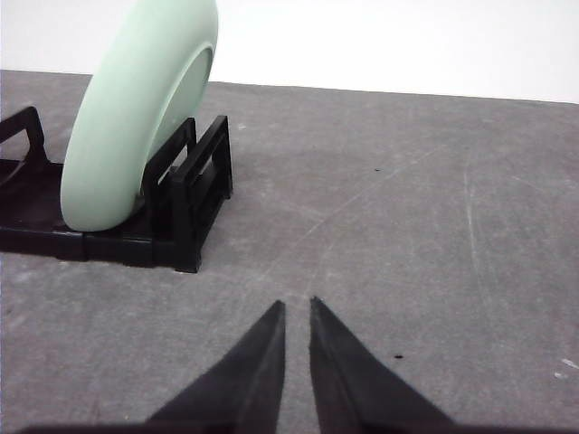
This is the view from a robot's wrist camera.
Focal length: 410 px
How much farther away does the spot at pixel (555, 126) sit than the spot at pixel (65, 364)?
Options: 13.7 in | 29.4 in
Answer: 13.7 in
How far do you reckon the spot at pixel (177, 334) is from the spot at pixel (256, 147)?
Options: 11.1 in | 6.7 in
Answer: 11.1 in
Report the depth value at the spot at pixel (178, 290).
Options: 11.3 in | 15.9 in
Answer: 11.3 in
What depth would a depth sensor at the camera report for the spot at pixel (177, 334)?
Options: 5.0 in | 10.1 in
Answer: 10.1 in
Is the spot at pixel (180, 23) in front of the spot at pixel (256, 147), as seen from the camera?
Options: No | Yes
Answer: Yes
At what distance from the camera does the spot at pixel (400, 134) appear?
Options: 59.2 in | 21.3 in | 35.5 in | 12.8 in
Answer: 21.3 in
